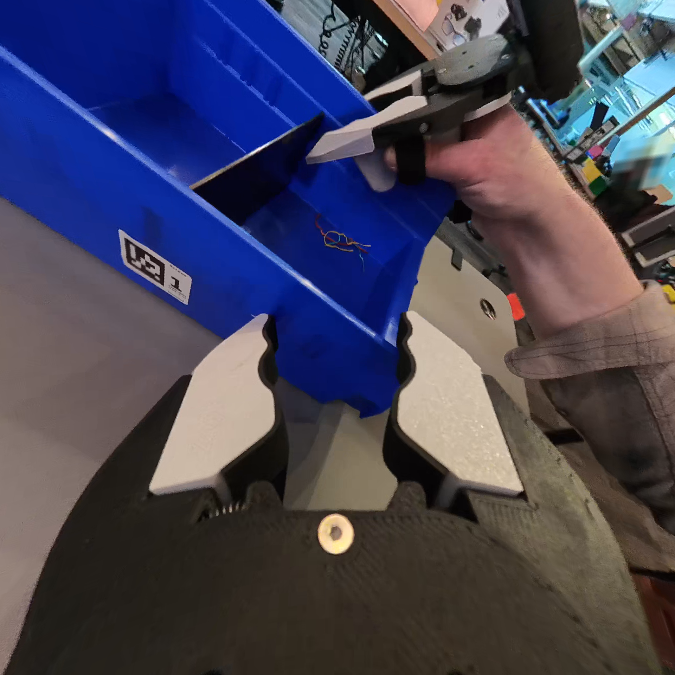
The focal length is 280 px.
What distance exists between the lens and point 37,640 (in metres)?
0.041

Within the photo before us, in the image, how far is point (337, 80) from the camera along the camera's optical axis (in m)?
0.227

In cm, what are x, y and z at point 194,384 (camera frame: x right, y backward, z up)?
(-4.3, -8.6, -1.4)

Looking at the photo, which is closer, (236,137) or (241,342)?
(241,342)

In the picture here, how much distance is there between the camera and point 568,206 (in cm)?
21.2

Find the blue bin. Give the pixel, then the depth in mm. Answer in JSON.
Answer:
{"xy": [219, 263], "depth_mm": 125}

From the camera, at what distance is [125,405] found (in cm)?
14.8

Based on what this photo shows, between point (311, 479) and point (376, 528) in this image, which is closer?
point (376, 528)

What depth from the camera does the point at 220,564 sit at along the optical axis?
0.149ft

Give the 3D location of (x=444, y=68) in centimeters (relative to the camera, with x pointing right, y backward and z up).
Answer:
(7.7, -20.5, 19.5)

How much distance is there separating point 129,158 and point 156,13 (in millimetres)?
223

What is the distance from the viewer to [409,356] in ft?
0.319

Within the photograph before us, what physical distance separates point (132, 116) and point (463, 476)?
0.329 metres

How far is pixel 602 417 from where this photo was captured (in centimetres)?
26.3

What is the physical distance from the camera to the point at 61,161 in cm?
11.5

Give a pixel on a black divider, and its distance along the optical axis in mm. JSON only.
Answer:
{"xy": [255, 172], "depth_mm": 188}

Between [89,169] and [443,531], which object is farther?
[89,169]

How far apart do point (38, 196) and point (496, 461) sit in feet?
0.720
